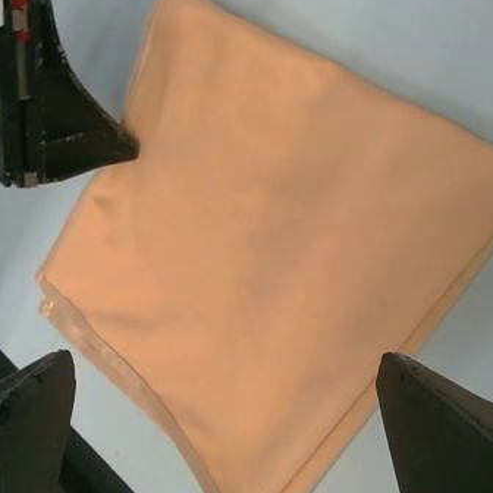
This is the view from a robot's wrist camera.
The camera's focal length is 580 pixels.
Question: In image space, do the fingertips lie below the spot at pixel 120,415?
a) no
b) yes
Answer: a)

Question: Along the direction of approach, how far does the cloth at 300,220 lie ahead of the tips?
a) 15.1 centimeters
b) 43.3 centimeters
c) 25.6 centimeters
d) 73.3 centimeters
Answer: a)

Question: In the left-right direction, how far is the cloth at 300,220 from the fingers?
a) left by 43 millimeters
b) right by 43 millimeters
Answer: b)

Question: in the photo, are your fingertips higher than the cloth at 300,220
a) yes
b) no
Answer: b)

